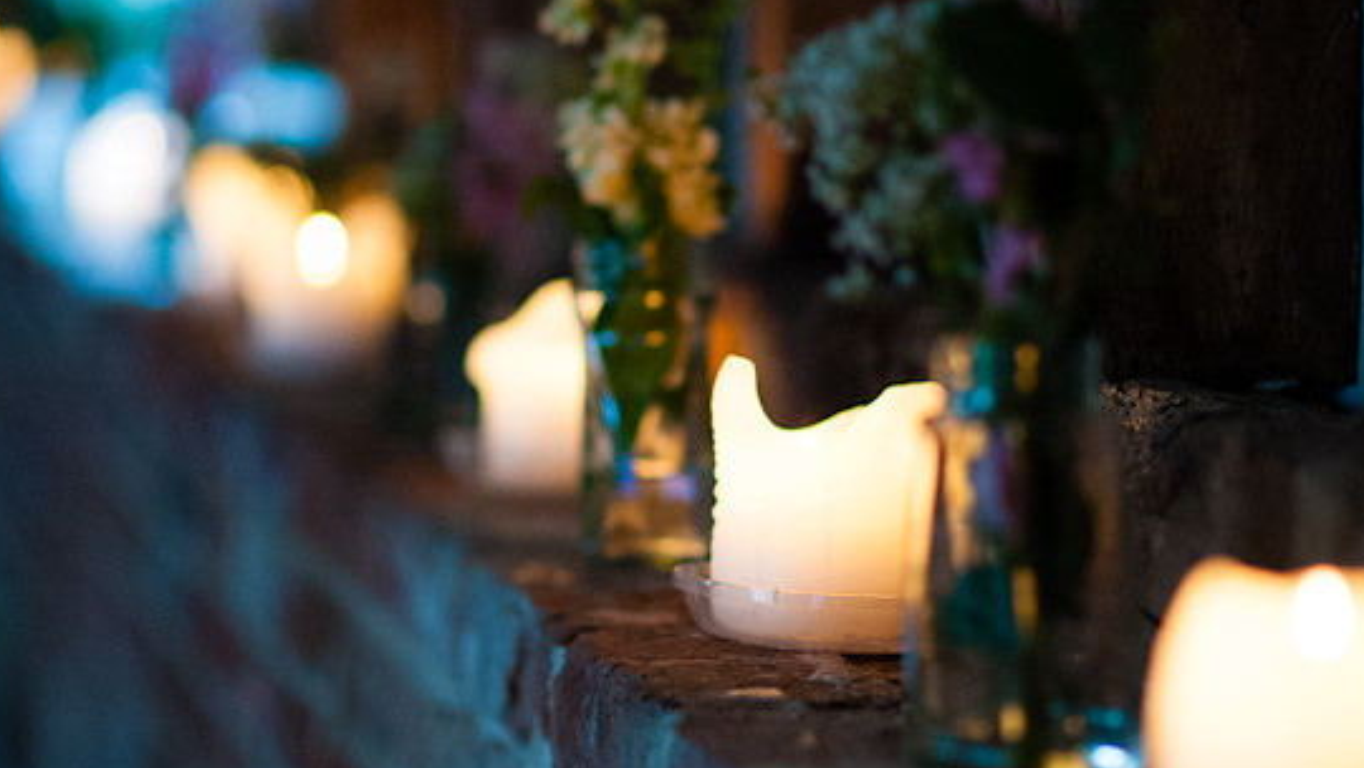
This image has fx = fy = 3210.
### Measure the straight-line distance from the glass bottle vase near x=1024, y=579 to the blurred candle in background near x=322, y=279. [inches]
Approximately 32.5 inches.

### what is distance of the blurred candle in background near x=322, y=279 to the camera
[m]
Approximately 1.541 meters.

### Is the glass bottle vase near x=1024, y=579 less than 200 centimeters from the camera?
Yes.

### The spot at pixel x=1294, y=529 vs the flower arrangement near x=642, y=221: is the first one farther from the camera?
No.

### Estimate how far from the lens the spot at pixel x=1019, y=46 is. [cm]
Approximately 74.5 centimeters.

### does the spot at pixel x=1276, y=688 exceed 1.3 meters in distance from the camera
No.

